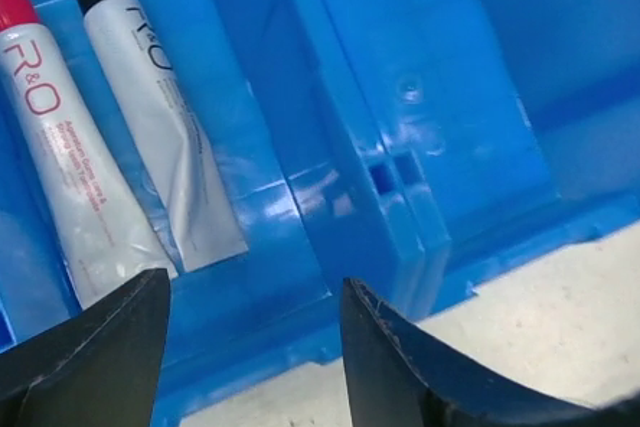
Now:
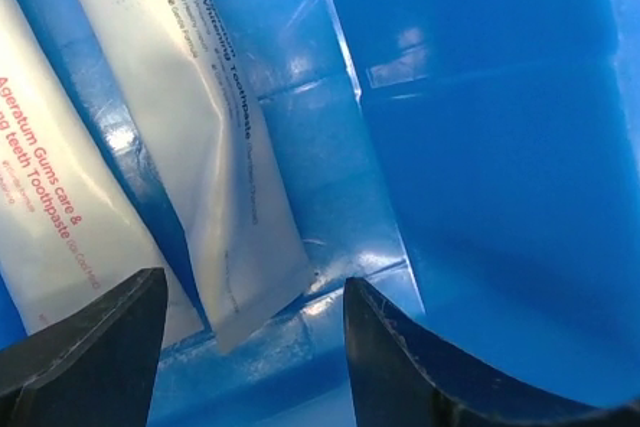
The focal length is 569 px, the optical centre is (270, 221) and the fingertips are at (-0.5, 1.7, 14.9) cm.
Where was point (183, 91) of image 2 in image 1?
[164, 127]
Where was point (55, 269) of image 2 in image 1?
[88, 230]
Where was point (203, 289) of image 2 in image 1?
[175, 236]
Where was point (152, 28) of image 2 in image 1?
[148, 95]
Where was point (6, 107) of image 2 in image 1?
[69, 137]
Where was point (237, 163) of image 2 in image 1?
[194, 166]
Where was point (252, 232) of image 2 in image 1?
[205, 208]
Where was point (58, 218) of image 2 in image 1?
[93, 199]
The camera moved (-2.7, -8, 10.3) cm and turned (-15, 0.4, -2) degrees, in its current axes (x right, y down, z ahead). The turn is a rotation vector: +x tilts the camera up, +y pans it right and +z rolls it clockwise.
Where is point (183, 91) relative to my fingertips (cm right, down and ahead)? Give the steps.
Same point in image 1: (164, 127)
Lens distortion: small
Corrected for the turn = (164, 127) rotated by (15, -0.4, 2) degrees = (157, -41)
Parallax in y = -41 - 91 = -132 px
Pixels from centre = -41 - 221 = -262 px
Depth = (focal length * move down - pixels from centre * move ahead) / parallax = (569 * (-8) - (-262) * 10.3) / (-132) = (-4552 - (-2698.6)) / (-132) = -1853.4 / (-132) = 14.0 cm
Right of the camera = (x - centre x) * depth / focal length = (183 - 270) * 14.0 / 569 = -2.1 cm
Down from the camera = (y - centre y) * depth / focal length = (91 - 221) * 14.0 / 569 = -3.2 cm
From the fingertips = (right, down, depth) - fingertips = (-2.1, -3.2, 14.0) - (-0.5, 1.7, 14.9) = (-1.6, -4.9, -0.9) cm
Is that point where the fingertips would close? no
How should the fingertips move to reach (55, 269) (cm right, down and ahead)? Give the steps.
Same point in image 1: (88, 230)
Lens distortion: small
Corrected for the turn = (88, 230) rotated by (15, -0.4, 2) degrees = (80, 71)
Parallax in y = 71 - 269 = -198 px
Pixels from centre = 71 - 221 = -150 px
Depth = (focal length * move down - pixels from centre * move ahead) / parallax = (569 * (-8) - (-150) * 10.3) / (-198) = (-4552 - (-1545)) / (-198) = -3007 / (-198) = 15.2 cm
Right of the camera = (x - centre x) * depth / focal length = (55 - 270) * 15.2 / 569 = -5.7 cm
Down from the camera = (y - centre y) * depth / focal length = (269 - 221) * 15.2 / 569 = 1.3 cm
From the fingertips = (right, down, depth) - fingertips = (-5.7, 1.3, 15.2) - (-0.5, 1.7, 14.9) = (-5.2, -0.4, 0.3) cm
Is that point where the fingertips would close? no
